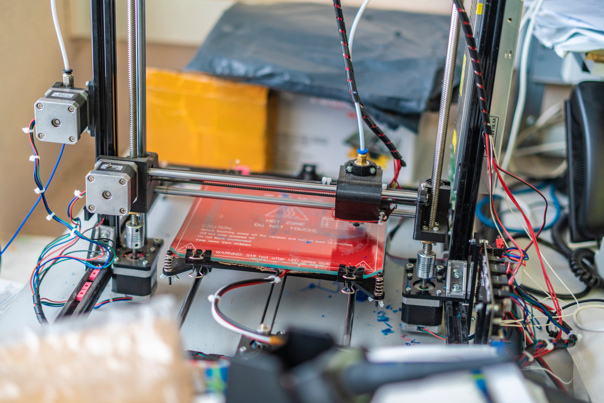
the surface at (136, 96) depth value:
29 in
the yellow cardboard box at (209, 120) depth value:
45 in
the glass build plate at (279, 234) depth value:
31 in
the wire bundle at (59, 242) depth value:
32 in
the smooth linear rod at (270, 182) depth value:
29 in
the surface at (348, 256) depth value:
30 in
